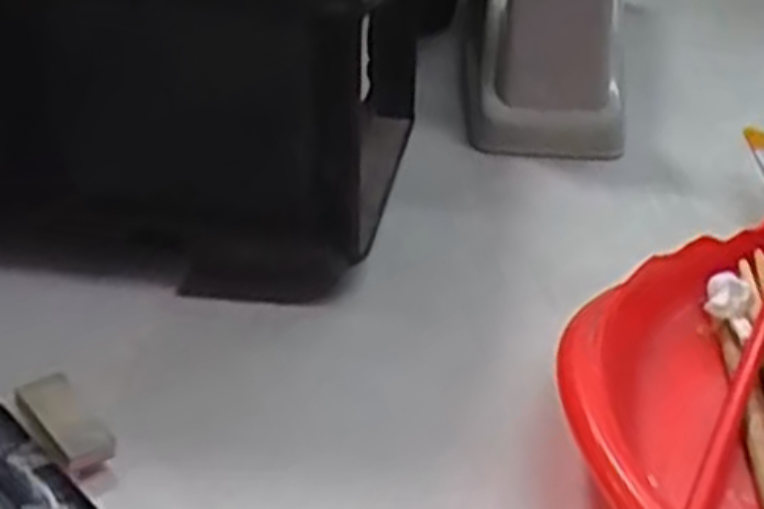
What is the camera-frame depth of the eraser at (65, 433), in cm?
29.9
